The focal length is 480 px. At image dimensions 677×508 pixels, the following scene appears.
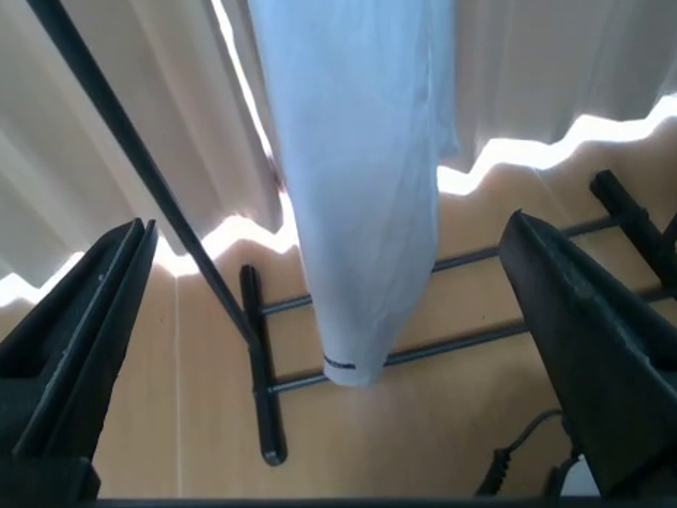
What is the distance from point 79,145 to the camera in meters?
0.838

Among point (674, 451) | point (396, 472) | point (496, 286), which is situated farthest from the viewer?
point (496, 286)

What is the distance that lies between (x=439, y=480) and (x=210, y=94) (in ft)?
2.382

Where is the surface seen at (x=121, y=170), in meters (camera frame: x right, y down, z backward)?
(-0.430, -0.167, -0.902)

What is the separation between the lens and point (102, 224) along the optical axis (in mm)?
984

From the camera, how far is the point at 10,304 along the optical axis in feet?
3.519

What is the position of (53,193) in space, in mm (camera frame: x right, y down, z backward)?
(-562, -120, -882)

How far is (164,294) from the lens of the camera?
1.017m

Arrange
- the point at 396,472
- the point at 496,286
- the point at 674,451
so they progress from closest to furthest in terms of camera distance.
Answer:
the point at 674,451 → the point at 396,472 → the point at 496,286

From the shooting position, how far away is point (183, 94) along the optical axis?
2.646ft

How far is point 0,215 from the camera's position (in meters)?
0.915

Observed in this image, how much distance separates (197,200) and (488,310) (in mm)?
619

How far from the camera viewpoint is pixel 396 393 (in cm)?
81.7

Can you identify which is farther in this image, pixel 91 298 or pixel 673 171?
pixel 673 171

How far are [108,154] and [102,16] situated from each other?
0.897ft

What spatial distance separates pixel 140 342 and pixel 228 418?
0.889 ft

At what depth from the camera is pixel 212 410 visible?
85.4cm

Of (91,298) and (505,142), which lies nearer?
(91,298)

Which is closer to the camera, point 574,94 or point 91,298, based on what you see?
point 91,298

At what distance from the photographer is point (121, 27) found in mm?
687

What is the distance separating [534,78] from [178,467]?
960 mm

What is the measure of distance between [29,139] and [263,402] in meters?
0.610

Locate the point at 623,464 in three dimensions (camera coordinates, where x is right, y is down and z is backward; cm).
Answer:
(6.5, 4.9, -11.7)
